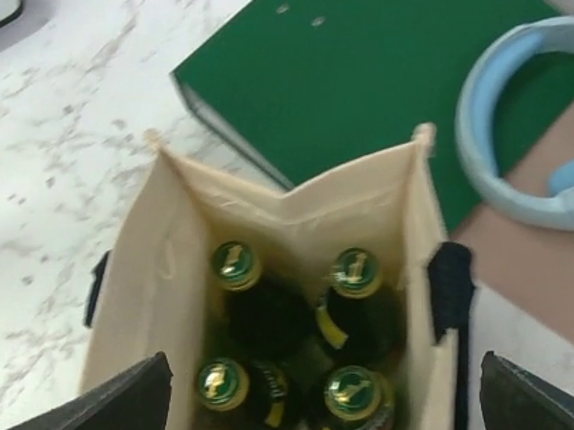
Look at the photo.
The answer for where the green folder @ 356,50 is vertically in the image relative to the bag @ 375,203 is up.
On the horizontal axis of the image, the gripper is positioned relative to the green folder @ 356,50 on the left.
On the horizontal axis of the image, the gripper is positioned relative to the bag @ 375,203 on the left.
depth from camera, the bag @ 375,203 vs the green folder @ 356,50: closer
